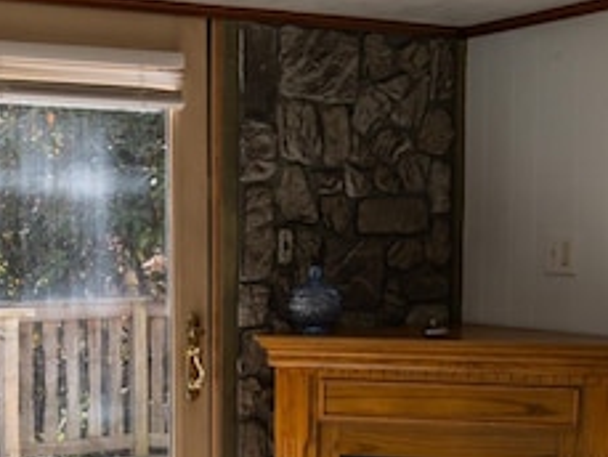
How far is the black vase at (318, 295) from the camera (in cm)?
371.7
